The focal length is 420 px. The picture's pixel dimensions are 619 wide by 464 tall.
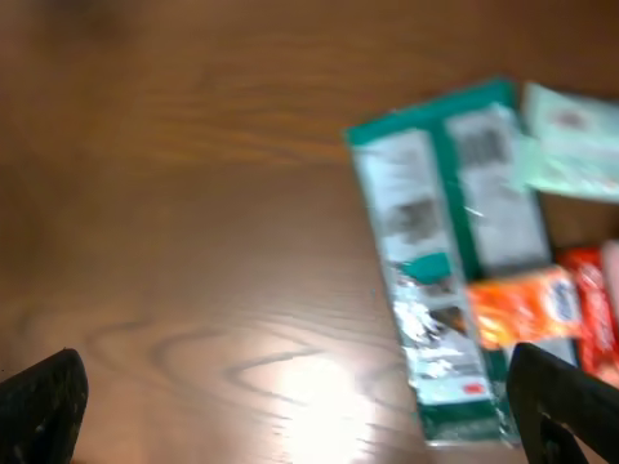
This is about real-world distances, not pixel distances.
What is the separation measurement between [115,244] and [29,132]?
0.189 meters

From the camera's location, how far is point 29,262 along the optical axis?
0.514 metres

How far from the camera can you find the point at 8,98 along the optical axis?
0.509 meters

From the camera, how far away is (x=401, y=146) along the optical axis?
1.221ft

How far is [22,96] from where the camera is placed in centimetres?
50.3

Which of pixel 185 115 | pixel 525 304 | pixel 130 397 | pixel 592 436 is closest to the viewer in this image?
pixel 592 436

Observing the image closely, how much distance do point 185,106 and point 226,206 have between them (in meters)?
0.119

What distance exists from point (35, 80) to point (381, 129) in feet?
1.412

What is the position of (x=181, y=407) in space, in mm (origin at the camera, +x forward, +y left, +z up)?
(466, 146, -199)

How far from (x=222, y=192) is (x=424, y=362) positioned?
0.258 m

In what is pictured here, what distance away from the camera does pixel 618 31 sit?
1.116ft

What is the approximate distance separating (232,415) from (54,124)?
15.89 inches

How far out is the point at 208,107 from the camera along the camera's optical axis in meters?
0.437

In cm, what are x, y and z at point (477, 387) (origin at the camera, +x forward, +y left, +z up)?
(36.7, -14.4, -13.4)

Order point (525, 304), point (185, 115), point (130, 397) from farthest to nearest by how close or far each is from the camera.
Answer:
point (130, 397), point (185, 115), point (525, 304)

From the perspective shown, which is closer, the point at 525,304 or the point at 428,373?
the point at 525,304

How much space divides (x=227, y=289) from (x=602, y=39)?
40.0cm

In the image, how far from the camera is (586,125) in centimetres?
32.8

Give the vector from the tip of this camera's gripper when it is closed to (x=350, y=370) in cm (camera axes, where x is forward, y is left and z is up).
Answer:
(31.7, -4.4, -10.1)

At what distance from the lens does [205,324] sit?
0.452 m

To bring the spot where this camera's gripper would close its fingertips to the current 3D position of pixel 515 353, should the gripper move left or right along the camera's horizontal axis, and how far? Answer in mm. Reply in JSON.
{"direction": "right", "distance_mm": 52}

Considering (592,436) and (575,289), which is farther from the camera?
(575,289)

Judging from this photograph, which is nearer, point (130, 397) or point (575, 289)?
point (575, 289)

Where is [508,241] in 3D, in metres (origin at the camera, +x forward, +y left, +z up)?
(0.356, -0.165, -0.008)

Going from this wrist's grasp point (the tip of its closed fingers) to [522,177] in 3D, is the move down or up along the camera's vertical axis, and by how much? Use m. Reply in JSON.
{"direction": "up", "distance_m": 0.079}

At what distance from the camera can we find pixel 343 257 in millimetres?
408

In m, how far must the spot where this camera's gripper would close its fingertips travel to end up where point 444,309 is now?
0.301
